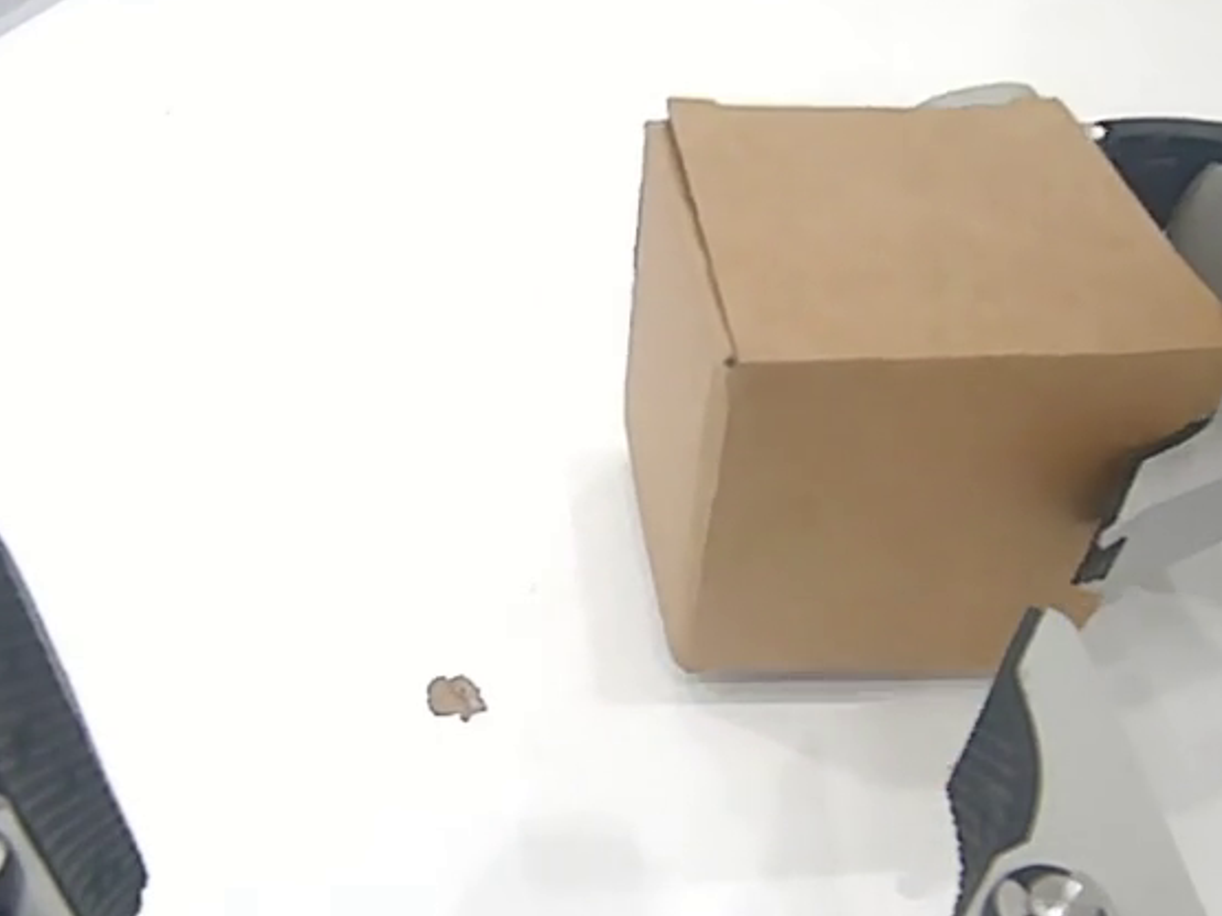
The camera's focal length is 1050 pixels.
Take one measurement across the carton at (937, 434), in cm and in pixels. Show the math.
Actual size ≈ 11.1 cm
Edge pixels: (937, 102), (937, 677)
Apparent size = 677 − 102 = 575 px
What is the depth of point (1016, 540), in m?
0.19
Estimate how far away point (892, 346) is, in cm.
15.9
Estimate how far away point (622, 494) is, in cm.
27.0
